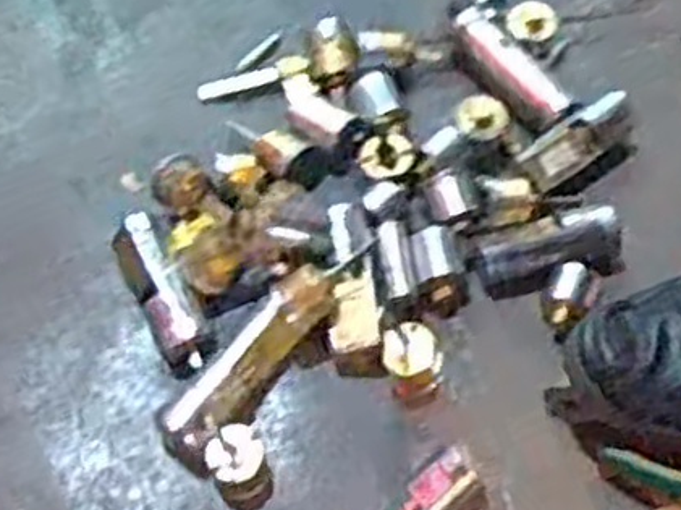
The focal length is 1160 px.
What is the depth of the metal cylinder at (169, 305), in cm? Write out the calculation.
Edge pixels: (125, 216), (200, 368)
Actual span ≈ 8.9 cm
Apparent span = √((200 − 125)² + (368 − 216)²) = 169 px
Depth = focal length × actual span ÷ apparent span = 1160 × 8.9 ÷ 169 = 61.1 cm
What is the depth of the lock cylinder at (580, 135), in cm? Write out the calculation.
Edge pixels: (521, 170), (627, 94)
Actual span ≈ 7.3 cm
Apparent span = √((627 − 521)² + (170 − 94)²) = 130 px
Depth = focal length × actual span ÷ apparent span = 1160 × 7.3 ÷ 130 = 65.1 cm
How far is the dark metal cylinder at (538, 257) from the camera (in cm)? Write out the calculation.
Edge pixels: (473, 268), (623, 233)
Actual span ≈ 8.3 cm
Apparent span = √((623 − 473)² + (268 − 233)²) = 154 px
Depth = focal length × actual span ÷ apparent span = 1160 × 8.3 ÷ 154 = 62.5 cm
